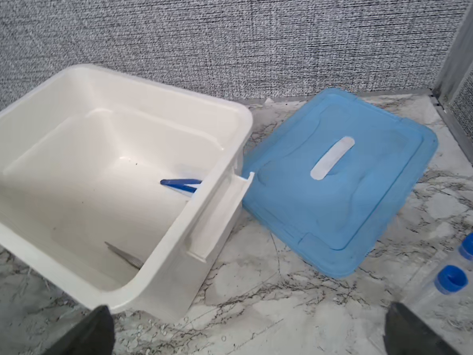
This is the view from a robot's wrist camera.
Would the blue lid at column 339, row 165 have to move leftward in the picture to reach its centre? yes
Would the blue lid get closer to the centre if the camera's view shifted right? yes
